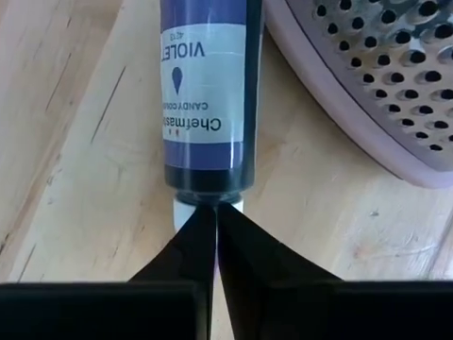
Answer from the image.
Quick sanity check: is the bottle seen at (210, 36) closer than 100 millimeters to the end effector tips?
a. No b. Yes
b.
